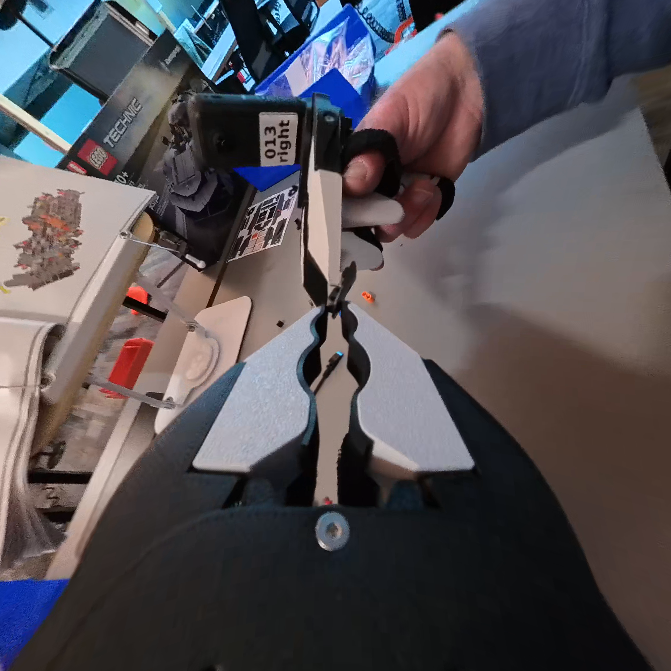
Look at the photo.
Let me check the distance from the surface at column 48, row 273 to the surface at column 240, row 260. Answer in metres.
0.279 meters
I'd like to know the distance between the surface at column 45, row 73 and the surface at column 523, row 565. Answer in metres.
8.437 meters
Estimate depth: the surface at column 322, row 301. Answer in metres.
0.157 meters
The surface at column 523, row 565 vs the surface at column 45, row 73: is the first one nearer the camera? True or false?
True
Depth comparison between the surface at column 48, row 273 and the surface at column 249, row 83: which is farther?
The surface at column 249, row 83
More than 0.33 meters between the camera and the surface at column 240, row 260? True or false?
True
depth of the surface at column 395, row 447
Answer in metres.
0.067 meters
